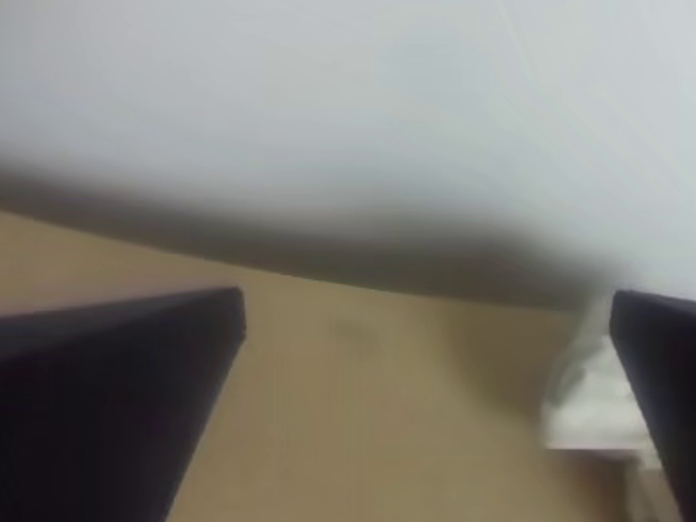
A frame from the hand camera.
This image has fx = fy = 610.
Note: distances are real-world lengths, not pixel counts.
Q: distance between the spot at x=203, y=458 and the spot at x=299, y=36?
about 294 mm
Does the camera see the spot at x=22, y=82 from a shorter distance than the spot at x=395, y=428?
no
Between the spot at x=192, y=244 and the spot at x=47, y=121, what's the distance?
about 186 mm
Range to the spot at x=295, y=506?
about 309 mm
